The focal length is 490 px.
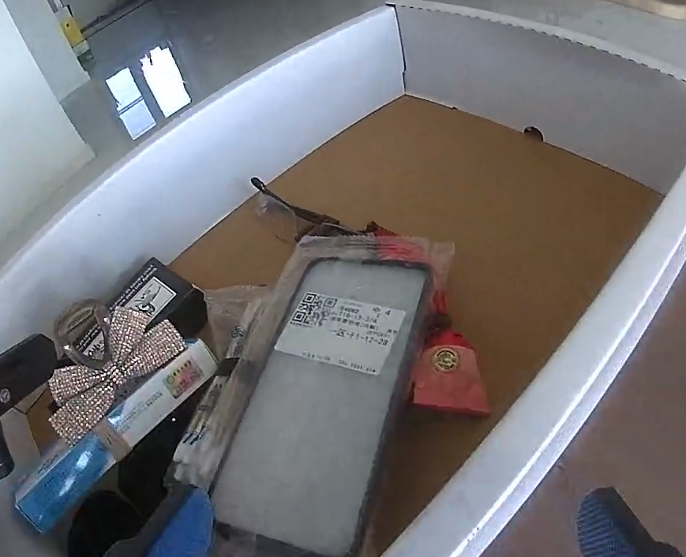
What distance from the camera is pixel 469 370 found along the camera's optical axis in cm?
24.0

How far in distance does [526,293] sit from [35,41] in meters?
3.204

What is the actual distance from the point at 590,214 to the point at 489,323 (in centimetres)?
12.2

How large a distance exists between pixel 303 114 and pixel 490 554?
0.354 metres

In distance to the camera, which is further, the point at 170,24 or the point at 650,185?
the point at 170,24

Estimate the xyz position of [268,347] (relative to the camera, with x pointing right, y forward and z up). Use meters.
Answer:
(-0.039, 0.252, -0.035)

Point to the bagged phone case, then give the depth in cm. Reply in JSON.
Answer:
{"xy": [319, 408], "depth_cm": 21.9}

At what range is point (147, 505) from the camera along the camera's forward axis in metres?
0.225

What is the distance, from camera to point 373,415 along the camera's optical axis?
0.210m

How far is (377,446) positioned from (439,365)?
2.21 inches

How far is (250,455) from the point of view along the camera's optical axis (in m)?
0.210

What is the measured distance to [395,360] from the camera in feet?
0.743

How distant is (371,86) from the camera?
434 mm

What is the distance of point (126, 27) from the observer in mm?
3518

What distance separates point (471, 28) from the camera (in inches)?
13.87

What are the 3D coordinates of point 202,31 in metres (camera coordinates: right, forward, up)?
(-0.898, 2.705, 1.579)

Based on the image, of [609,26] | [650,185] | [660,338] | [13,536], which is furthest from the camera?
[609,26]

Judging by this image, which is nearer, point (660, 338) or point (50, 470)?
point (50, 470)
